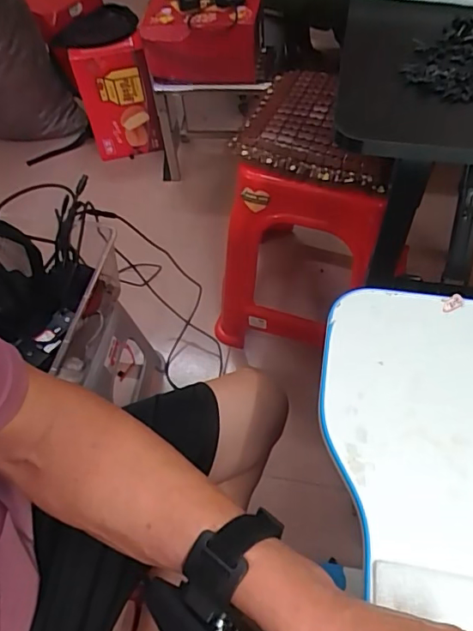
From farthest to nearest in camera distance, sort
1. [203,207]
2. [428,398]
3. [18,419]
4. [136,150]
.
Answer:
[136,150]
[203,207]
[428,398]
[18,419]

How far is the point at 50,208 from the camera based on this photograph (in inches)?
35.21

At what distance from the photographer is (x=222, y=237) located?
1.537 m

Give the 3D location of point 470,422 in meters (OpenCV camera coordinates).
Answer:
(0.186, 0.085, 0.396)

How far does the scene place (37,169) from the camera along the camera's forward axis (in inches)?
70.15

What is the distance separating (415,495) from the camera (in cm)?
36.4

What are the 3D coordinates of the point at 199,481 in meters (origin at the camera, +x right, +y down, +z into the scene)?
(-0.025, 0.112, 0.341)

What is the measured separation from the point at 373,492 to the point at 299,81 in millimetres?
838

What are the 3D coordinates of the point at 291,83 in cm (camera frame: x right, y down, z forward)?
(10.8, -45.6, 97.9)

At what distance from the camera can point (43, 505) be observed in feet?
1.175

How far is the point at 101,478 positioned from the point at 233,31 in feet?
3.950

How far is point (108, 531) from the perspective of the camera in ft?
1.114

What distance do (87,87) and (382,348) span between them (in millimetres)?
1435

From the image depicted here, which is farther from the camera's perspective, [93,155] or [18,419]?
[93,155]

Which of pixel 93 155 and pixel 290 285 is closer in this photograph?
pixel 290 285

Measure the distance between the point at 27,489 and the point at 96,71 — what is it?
57.55 inches

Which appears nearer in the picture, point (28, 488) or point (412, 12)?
point (28, 488)

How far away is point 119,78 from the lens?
1.515 metres

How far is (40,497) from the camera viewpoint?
355mm

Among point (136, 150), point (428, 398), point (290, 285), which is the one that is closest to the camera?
point (428, 398)

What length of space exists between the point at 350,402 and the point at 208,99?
63.13 inches

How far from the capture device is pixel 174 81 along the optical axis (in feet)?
4.609

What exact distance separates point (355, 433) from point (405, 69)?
1.210 ft
